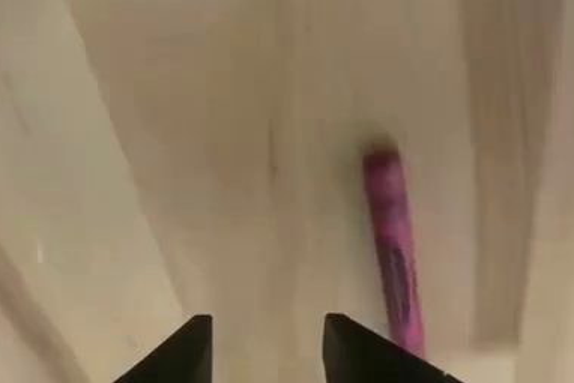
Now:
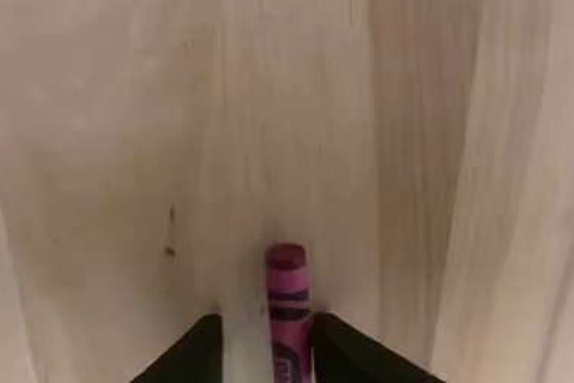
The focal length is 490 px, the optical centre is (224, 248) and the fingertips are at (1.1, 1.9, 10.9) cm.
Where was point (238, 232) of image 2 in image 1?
[332, 141]
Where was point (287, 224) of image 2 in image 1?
[379, 130]
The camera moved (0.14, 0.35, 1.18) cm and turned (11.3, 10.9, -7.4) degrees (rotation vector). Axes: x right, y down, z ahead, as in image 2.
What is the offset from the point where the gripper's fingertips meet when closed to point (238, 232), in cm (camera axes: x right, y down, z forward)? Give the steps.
Same point in image 1: (332, 141)
Lens distortion: small
With the camera's turn undone = (332, 141) rotated by (-11.3, -10.9, 7.4) degrees = (242, 249)
Shift in y = 249 − 232 = 17 px
Pixels from centre = 249 − 248 = 1 px
Depth = (focal length × move down − pixels from centre × move ahead) ÷ shift = (490 × 0.35 − 1 × 1.18) ÷ 17 = (171.5 − 1.18) ÷ 17 = 170.32 ÷ 17 = 10.0 cm
Right of the camera = (x − centre x) × depth ÷ focal length = (238 − 224) × 10.0 ÷ 490 = 0.3 cm
Down from the camera = (y − centre y) × depth ÷ focal length = (232 − 248) × 10.0 ÷ 490 = -0.3 cm
Offset = (right, down, depth) − fingertips = (0.3, -0.3, 10.0) − (1.1, 1.9, 10.9) = (-0.8, -2.2, -0.9) cm
Would closing now pinch that exact spot? no
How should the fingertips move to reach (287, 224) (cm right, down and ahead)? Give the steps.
Same point in image 1: (379, 130)
Lens distortion: small
With the camera's turn undone = (379, 130) rotated by (-11.3, -10.9, 7.4) degrees = (286, 245)
Shift in y = 245 − 224 = 21 px
Pixels from centre = 245 − 248 = -3 px
Depth = (focal length × move down − pixels from centre × move ahead) ÷ shift = (490 × 0.35 − (-3) × 1.18) ÷ 21 = (171.5 − (-3.54)) ÷ 21 = 175.04 ÷ 21 = 8.3 cm
Right of the camera = (x − centre x) × depth ÷ focal length = (287 − 224) × 8.3 ÷ 490 = 1.1 cm
Down from the camera = (y − centre y) × depth ÷ focal length = (224 − 248) × 8.3 ÷ 490 = -0.4 cm
Offset = (right, down, depth) − fingertips = (1.1, -0.4, 8.3) − (1.1, 1.9, 10.9) = (0.0, -2.3, -2.6) cm
Would closing now pinch that exact spot? no
